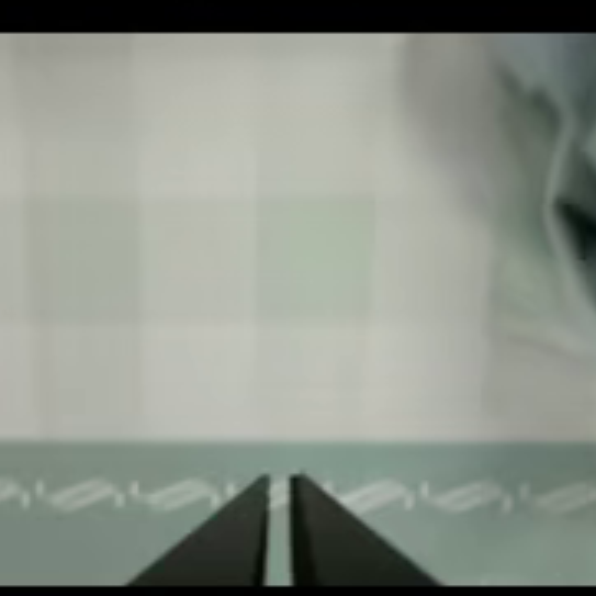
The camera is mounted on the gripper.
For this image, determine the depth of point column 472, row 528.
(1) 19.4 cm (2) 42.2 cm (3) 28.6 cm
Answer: (3)
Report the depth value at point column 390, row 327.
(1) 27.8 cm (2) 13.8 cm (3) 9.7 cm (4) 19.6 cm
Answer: (1)
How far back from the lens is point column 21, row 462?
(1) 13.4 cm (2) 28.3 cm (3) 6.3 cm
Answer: (2)
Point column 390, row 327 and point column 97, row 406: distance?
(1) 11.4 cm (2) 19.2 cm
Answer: (1)
